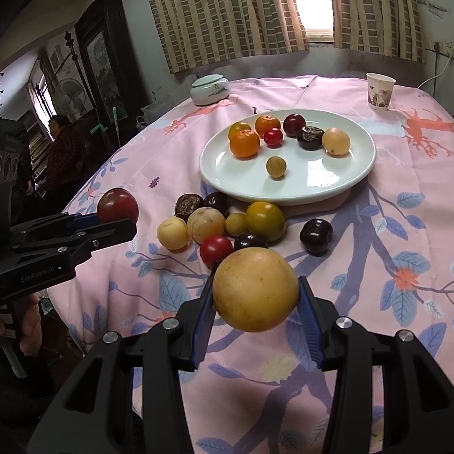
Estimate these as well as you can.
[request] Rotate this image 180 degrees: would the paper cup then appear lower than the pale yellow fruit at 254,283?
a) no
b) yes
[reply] b) yes
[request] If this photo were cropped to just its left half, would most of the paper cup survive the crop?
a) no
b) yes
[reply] a) no
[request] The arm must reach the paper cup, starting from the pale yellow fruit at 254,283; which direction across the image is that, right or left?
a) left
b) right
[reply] b) right
